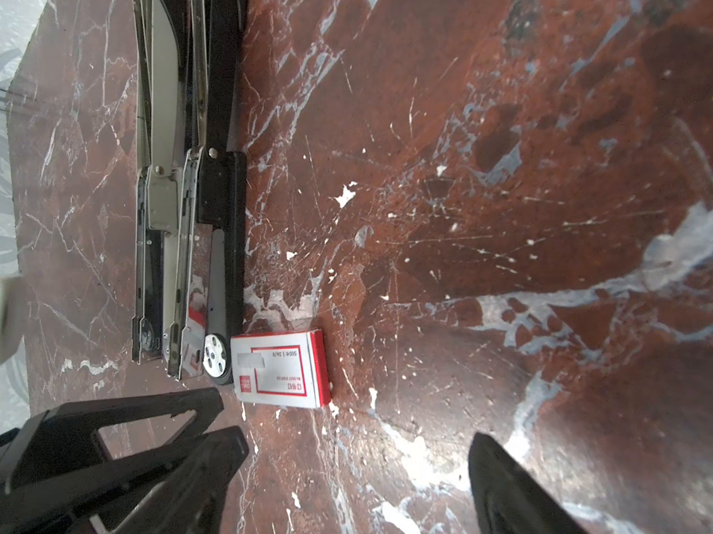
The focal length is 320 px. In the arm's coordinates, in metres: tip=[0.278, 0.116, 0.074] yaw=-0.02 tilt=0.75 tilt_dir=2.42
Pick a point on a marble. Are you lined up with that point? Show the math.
Marble: at (527, 159)
Where the gripper would land if lowered straight down: (424, 381)
Offset right in the image: about 0.042 m
Offset up in the image: about 0.089 m
Image right, in the arm's axes = (cos(yaw), sin(yaw)) = (cos(-0.02), sin(-0.02)) = (1.000, -0.020)
Image up, in the arm's axes = (-sin(yaw), cos(yaw)) = (0.020, 1.000)
Move = offset right * image right + offset up * image up = 0.042 * (1.000, -0.020) + 0.089 * (0.020, 1.000) = (0.044, 0.088) m
New position = tip + move = (0.278, 0.116) + (0.044, 0.088) = (0.322, 0.204) m
Length of the move = sqrt(0.044^2 + 0.088^2) = 0.098 m
Lined up (within 0.02 m)? 0.098 >= 0.02, so no
